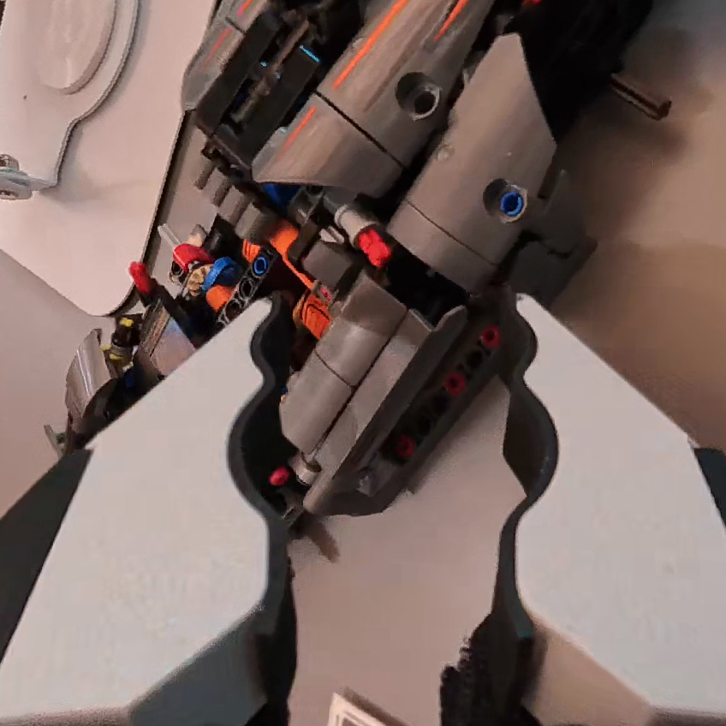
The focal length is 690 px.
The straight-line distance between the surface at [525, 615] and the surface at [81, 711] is 4.3 centimeters.
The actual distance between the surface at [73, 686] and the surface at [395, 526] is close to 14.5 centimeters.
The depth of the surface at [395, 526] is 20.3 centimeters.
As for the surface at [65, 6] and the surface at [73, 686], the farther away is the surface at [65, 6].
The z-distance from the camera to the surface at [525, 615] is 6.9 centimeters.
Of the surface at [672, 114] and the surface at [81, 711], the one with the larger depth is the surface at [672, 114].
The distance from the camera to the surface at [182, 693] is 6.5 centimeters.
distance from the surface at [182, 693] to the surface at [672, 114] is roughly 15.7 centimeters
